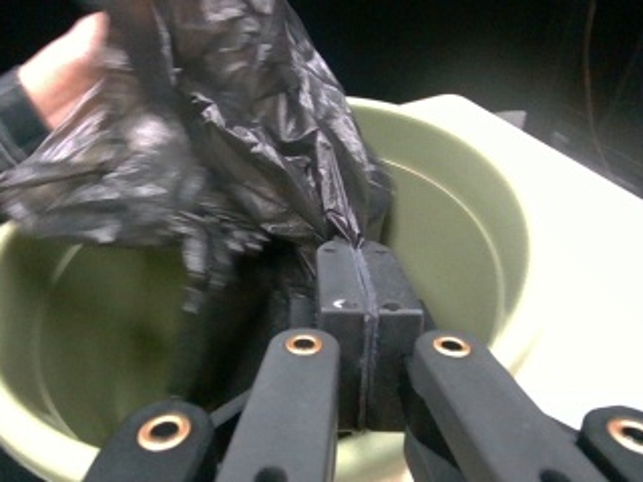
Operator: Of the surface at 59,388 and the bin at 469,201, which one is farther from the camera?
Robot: The bin at 469,201.
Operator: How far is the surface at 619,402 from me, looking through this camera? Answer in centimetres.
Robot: That's 31.6 cm.
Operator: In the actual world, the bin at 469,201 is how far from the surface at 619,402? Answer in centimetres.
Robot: roughly 21.7 cm
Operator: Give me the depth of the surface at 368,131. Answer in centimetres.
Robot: The surface at 368,131 sits about 24.6 cm away.
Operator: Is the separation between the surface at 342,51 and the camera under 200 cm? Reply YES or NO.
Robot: YES
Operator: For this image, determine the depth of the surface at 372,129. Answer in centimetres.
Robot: The depth is 24.5 cm.
